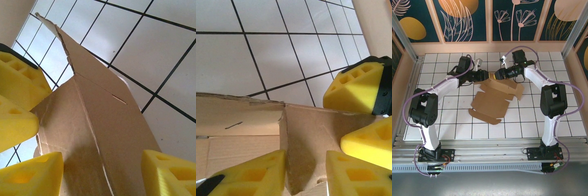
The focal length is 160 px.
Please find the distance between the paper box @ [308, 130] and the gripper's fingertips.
1.8 cm
